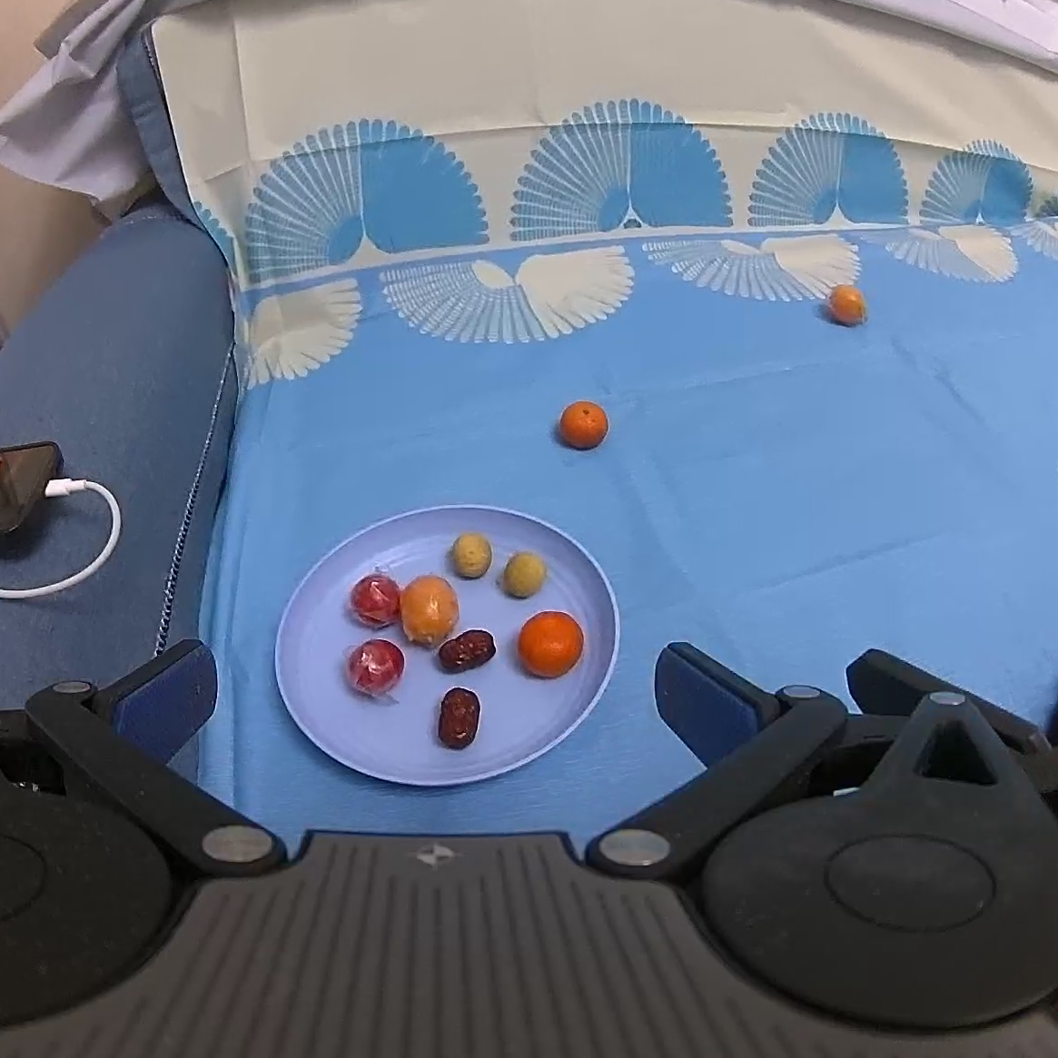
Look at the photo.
> Real-world size check: the orange at x=548, y=646 or the lilac plate at x=387, y=740, which is smaller?
orange
> relative to the orange at x=548, y=646, is the lilac plate at x=387, y=740 left or right in the picture?
left
